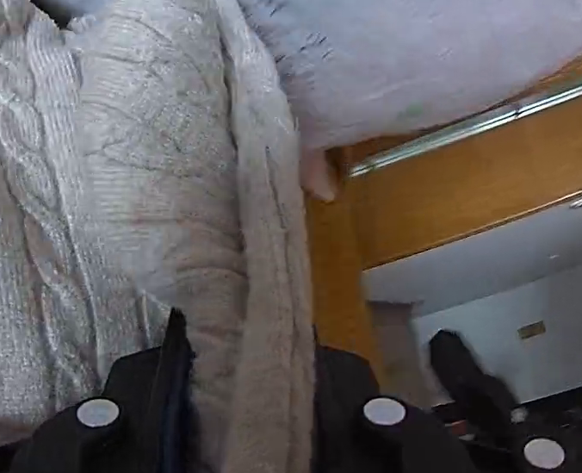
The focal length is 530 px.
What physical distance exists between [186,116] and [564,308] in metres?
3.077

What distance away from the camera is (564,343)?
8.862ft

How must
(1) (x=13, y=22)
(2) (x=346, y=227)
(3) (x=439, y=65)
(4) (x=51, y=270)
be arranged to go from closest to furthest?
1. (4) (x=51, y=270)
2. (1) (x=13, y=22)
3. (3) (x=439, y=65)
4. (2) (x=346, y=227)

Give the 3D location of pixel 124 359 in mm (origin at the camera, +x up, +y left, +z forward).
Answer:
(-24, 31, 95)

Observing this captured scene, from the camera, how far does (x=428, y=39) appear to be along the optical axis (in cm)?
21.4

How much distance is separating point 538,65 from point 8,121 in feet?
0.889

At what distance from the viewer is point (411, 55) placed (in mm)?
222

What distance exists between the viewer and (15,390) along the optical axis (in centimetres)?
8.7

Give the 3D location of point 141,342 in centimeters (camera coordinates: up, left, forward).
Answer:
(-2.6, 3.5, 12.1)

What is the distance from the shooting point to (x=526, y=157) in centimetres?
145.4

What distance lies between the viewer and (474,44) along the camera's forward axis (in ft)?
0.744

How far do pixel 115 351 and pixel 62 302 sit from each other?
17mm

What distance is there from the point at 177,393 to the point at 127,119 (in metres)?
0.066

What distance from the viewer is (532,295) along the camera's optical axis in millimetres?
2795

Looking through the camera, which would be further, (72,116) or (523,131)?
(523,131)

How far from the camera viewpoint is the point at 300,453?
0.274 feet

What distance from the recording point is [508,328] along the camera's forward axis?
2836 millimetres

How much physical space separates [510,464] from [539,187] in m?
1.532

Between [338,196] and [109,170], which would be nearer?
[109,170]

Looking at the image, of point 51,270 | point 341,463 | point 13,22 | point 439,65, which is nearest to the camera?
point 341,463

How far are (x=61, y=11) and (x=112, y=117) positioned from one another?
3.40 inches

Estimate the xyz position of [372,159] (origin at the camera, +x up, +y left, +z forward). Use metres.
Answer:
(0.241, -0.261, 1.663)

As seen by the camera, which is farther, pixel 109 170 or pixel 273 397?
pixel 109 170
